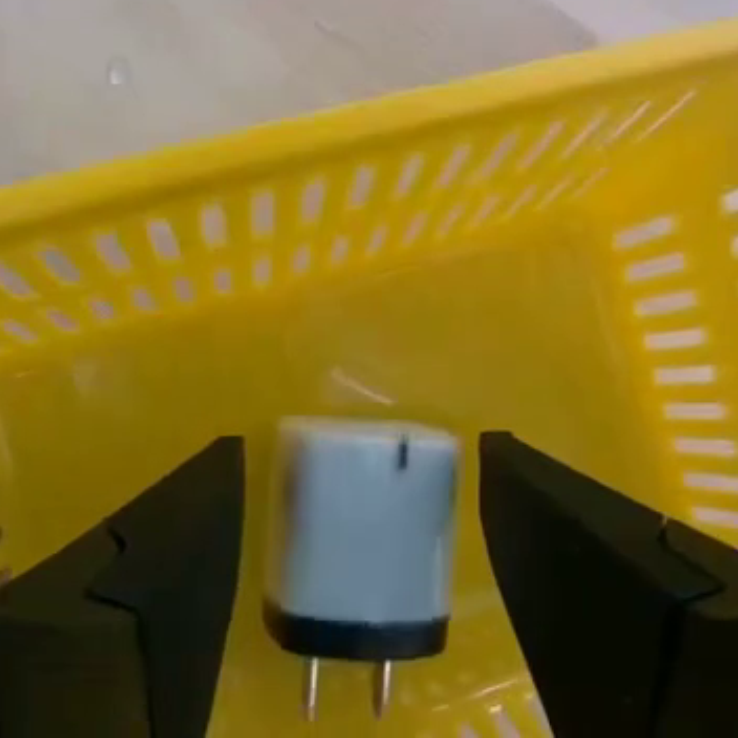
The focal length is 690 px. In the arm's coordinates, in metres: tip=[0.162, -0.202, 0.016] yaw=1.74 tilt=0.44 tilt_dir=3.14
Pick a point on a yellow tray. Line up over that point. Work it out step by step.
Yellow tray: at (650, 277)
Spot straight below the gripper: (377, 470)
Offset right in the image ≈ 0.057 m
Offset up in the image ≈ 0.036 m
Image right, in the arm's axes = (cos(yaw), sin(yaw)) = (cos(1.74), sin(1.74)) = (-0.168, 0.986)
Image up, in the arm's axes = (-sin(yaw), cos(yaw)) = (-0.986, -0.168)
Move = offset right * image right + offset up * image up = 0.057 * (-0.168, 0.986) + 0.036 * (-0.986, -0.168) = (-0.045, 0.050) m
Target = tip + move = (0.162, -0.202) + (-0.045, 0.050) = (0.117, -0.152) m
Length of the move = sqrt((-0.045)^2 + 0.050^2) = 0.067 m
Lined up before moving (within 0.02 m)? 0.067 >= 0.02, so no
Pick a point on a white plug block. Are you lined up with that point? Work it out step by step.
White plug block: at (361, 533)
Spot straight below the gripper: (377, 470)
Offset right in the image ≈ -0.004 m
Offset up in the image ≈ -0.007 m
Image right, in the arm's axes = (cos(yaw), sin(yaw)) = (cos(1.74), sin(1.74)) = (-0.168, 0.986)
Image up, in the arm's axes = (-sin(yaw), cos(yaw)) = (-0.986, -0.168)
Move = offset right * image right + offset up * image up = -0.004 * (-0.168, 0.986) + (-0.007) * (-0.986, -0.168) = (0.008, -0.003) m
Target = tip + move = (0.162, -0.202) + (0.008, -0.003) = (0.170, -0.205) m
Length of the move = sqrt(0.008^2 + (-0.003)^2) = 0.009 m
Lined up (within 0.02 m)? 0.009 < 0.02, so yes
